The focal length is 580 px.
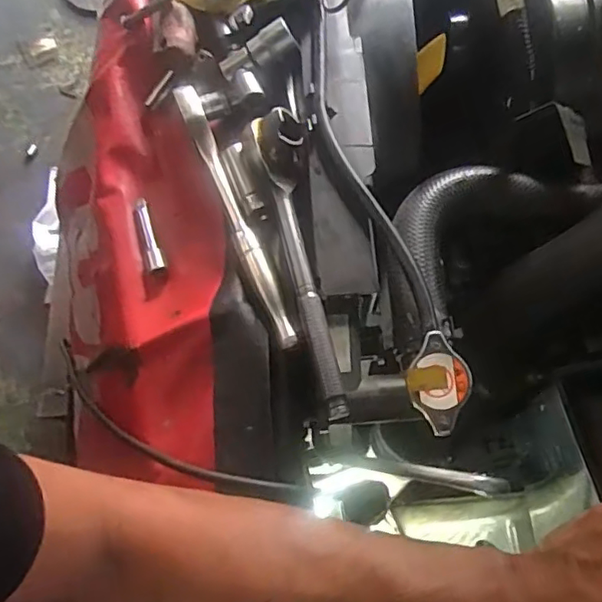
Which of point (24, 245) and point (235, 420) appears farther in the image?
point (24, 245)

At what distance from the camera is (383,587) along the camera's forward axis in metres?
0.33

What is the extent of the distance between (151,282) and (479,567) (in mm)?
333

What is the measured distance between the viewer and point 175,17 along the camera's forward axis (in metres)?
0.51

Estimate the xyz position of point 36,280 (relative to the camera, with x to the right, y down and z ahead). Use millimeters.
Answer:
(-650, -54, 1572)

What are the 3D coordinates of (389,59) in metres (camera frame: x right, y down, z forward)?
(0.081, -0.215, 0.511)

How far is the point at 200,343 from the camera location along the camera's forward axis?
45.7 centimetres

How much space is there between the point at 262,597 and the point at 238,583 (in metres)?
0.01

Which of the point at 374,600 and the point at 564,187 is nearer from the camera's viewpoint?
the point at 374,600

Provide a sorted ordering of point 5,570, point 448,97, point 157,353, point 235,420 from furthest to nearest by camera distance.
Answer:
point 448,97 → point 157,353 → point 235,420 → point 5,570

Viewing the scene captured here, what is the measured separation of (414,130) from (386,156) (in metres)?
0.04

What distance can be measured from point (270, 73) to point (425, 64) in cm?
15.6

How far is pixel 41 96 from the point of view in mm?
1721

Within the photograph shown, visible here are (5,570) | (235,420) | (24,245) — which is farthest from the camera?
(24,245)

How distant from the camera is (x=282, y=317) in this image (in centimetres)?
43.6

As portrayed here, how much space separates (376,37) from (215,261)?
24.2 cm

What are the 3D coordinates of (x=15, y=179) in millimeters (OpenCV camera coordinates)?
(-738, -325, 1658)

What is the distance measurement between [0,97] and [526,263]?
172.3 centimetres

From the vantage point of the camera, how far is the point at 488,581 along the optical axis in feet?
1.09

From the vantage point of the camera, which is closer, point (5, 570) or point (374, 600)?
point (5, 570)

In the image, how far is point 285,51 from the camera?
493 millimetres

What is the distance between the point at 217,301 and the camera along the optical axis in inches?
17.79

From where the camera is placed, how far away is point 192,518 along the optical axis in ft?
1.15
